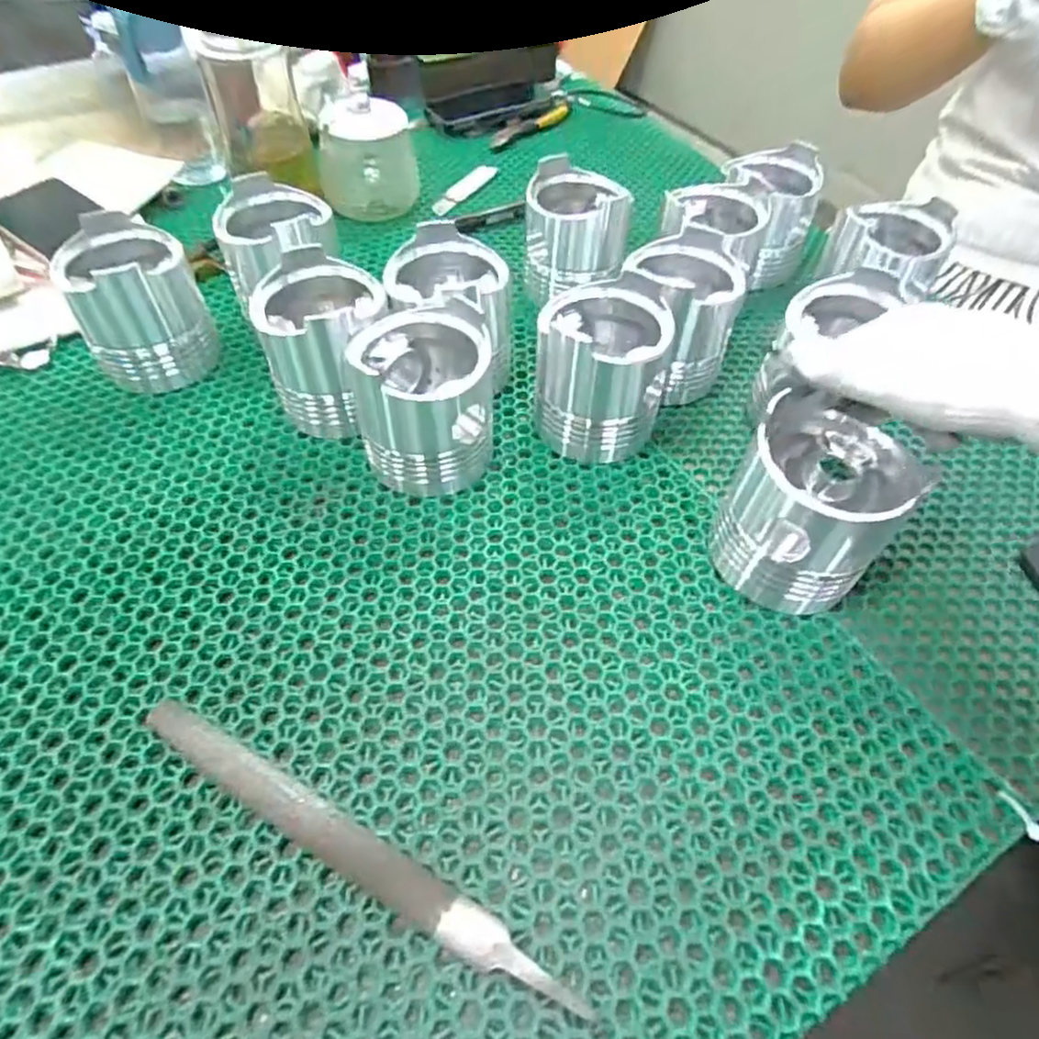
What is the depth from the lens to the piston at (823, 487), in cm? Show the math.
Edge pixels: (865, 422), (753, 602)
Real size parallel to the image plane: about 12.1 cm
Apparent size = sqrt((865 - 753)^2 + (602 - 422)^2) = 212 px
Focal length: about 650 px
Depth = focal length * real size / apparent size = 650 * 12.1 / 212 = 37.1 cm
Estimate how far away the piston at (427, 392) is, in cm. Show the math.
Edge pixels: (418, 309), (418, 498)
Real size parallel to the image plane: about 12.1 cm
Apparent size = 498 - 309 = 189 px
Depth = focal length * real size / apparent size = 650 * 12.1 / 189 = 41.6 cm
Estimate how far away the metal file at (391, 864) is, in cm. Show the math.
Edge pixels: (151, 709), (593, 1019)
Real size parallel to the image plane: about 24.0 cm
Apparent size = sqrt((593 - 151)^2 + (1019 - 709)^2) = 540 px
Depth = focal length * real size / apparent size = 650 * 24.0 / 540 = 28.9 cm
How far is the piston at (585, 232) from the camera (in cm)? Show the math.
Edge pixels: (541, 159), (541, 307)
Real size parallel to the image plane: about 12.6 cm
Apparent size = 307 - 159 = 148 px
Depth = focal length * real size / apparent size = 650 * 12.6 / 148 = 55.3 cm
